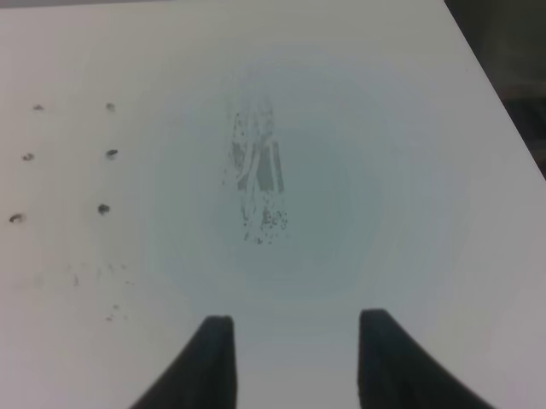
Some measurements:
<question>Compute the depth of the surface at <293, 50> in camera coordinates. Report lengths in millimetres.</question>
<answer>~604 millimetres</answer>
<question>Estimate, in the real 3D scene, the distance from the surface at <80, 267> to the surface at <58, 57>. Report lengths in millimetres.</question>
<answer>~292 millimetres</answer>
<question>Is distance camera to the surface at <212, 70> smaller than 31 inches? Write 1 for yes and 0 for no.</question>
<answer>1</answer>
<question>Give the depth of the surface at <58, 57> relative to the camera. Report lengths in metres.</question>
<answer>~0.59 metres</answer>
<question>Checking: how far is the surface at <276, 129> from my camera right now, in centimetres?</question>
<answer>~52 centimetres</answer>
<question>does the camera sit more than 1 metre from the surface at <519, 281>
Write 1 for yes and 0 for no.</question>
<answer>0</answer>
